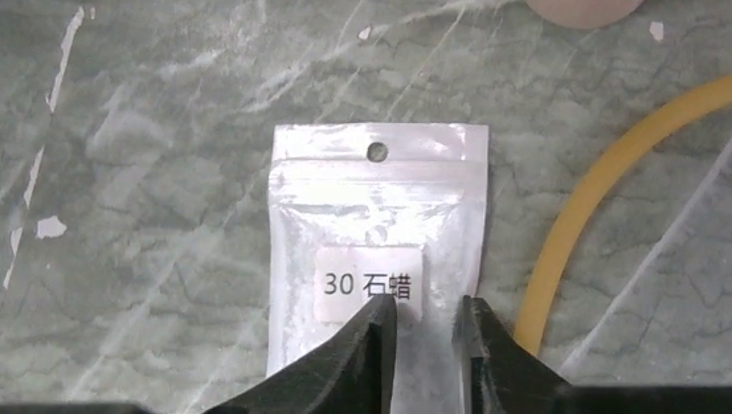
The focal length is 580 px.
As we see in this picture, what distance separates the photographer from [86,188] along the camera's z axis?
176mm

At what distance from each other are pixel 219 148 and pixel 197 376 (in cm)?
6.3

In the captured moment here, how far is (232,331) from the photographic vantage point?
163 millimetres

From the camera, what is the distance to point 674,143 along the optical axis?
0.142 meters

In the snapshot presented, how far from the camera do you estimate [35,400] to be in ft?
0.571

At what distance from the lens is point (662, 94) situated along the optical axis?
0.144 meters

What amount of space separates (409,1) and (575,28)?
0.046 meters

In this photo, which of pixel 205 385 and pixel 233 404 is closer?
pixel 233 404

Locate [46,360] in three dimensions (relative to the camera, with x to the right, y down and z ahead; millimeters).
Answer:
(-89, 44, 174)

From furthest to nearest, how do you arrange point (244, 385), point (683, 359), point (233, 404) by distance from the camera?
point (244, 385) > point (683, 359) > point (233, 404)

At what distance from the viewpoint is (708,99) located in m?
0.137

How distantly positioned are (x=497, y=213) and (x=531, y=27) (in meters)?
0.052

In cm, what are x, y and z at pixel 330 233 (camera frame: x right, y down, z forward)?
(-0.9, 0.7, 15.8)

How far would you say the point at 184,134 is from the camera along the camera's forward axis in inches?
6.76

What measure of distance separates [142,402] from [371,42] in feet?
0.388

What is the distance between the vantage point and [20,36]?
0.185 m

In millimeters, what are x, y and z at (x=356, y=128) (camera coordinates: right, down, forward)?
(-2, -21, 160)

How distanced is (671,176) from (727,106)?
0.023 metres

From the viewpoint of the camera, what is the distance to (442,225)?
0.151 meters

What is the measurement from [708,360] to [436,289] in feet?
0.241

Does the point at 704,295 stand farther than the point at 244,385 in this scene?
No

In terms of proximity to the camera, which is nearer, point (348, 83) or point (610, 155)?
point (610, 155)

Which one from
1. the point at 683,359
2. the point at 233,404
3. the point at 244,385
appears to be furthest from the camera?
the point at 244,385
